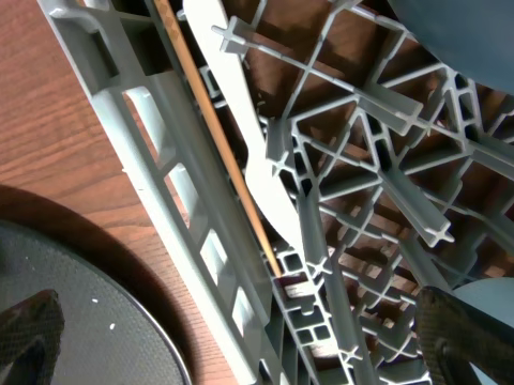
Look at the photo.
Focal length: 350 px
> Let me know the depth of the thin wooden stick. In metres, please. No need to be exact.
0.20
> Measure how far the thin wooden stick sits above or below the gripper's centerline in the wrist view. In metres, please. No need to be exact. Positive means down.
-0.05
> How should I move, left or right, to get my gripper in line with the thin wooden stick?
left
